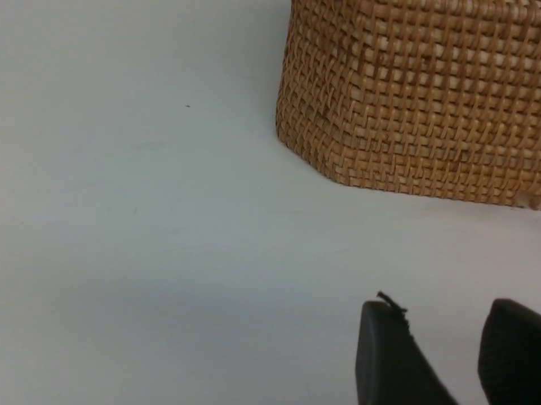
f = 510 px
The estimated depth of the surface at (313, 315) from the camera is 235 mm.
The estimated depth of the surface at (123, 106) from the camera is 334 mm.
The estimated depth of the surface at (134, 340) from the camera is 215 mm.
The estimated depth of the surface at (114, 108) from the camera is 331 mm.
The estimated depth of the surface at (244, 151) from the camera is 315 mm.
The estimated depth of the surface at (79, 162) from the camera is 290 mm.
